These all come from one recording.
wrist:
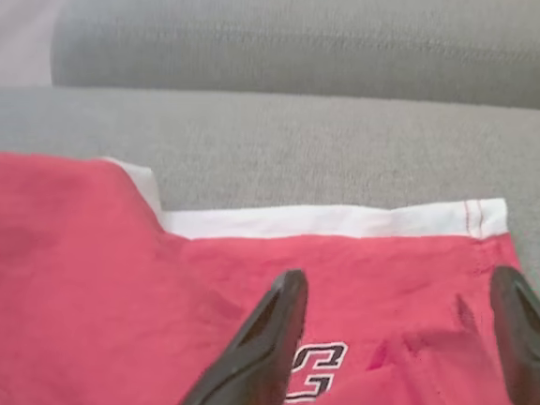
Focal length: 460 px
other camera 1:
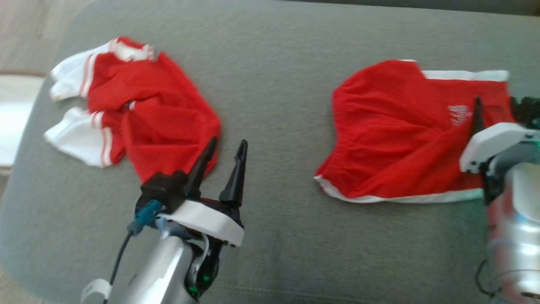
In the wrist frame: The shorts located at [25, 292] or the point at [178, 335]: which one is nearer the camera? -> It looks like the point at [178, 335] is nearer.
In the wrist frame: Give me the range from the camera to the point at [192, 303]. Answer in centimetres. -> It's about 14.5cm away.
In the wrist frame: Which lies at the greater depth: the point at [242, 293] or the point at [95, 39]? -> Farther: the point at [95, 39]
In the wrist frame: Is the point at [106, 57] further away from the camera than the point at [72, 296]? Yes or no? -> Yes.
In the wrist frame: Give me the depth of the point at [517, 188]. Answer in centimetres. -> The camera is 21.0cm from the point at [517, 188].
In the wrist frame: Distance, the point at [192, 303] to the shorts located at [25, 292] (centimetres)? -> It's about 5.4cm.
